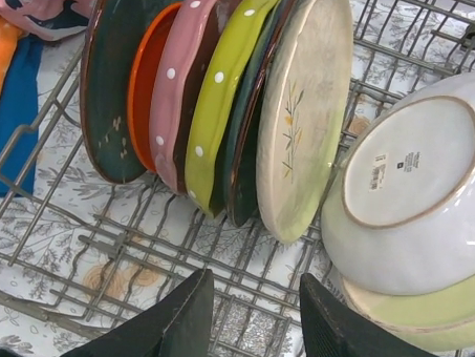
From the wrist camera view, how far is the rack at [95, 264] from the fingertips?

about 29.6 cm

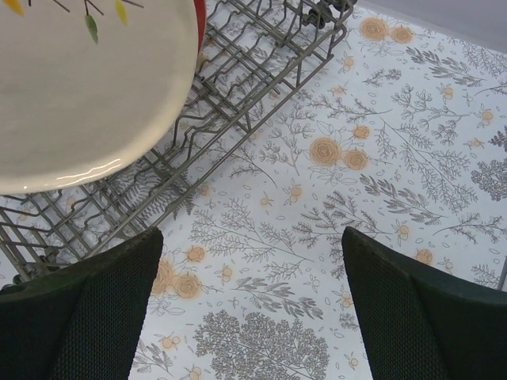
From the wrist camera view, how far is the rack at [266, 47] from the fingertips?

about 37.3 cm

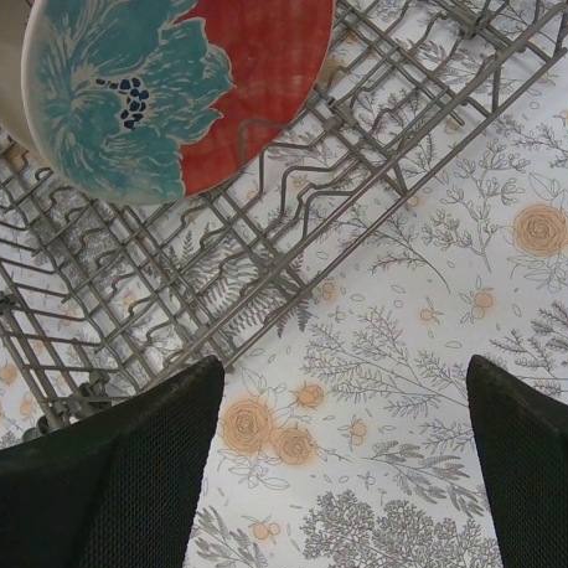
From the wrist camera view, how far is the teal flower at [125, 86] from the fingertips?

about 24.7 cm

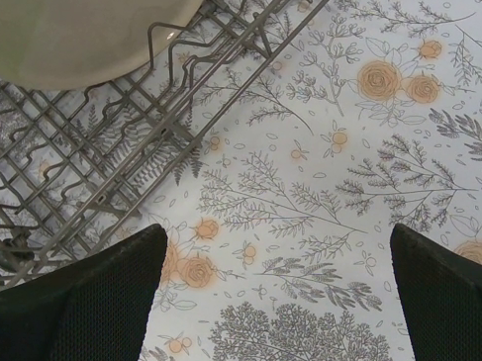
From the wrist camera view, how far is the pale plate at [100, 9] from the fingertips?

about 30.1 cm

